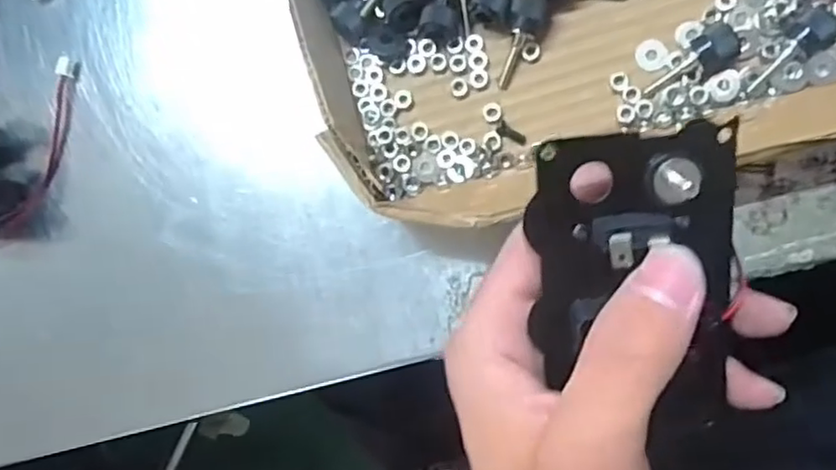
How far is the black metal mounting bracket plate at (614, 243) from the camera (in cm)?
18.1
